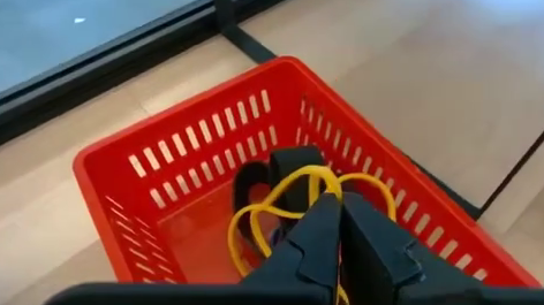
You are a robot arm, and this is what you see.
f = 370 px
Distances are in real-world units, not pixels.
How far apart, point to point, are pixel [239, 92] and pixel [438, 144]? Tell me briefly.
Close to 12.6 cm.

Tell me how much more distant pixel [152, 61] is than pixel [438, 144]. Tell me briefly.
About 5.3 cm.

Let me know the depth of pixel [239, 92]. Tell me briefly.
Roughly 18.6 cm from the viewpoint.

Estimate the camera's range to pixel [289, 81]. Tell me briefly.
19.2 cm from the camera.

Distance of pixel [231, 200] relative to pixel [152, 61]? Tell me briefly.
13.1 cm

How far back from the lens is pixel [121, 79]? Tell me briefly.
Somewhere near 26.6 cm.

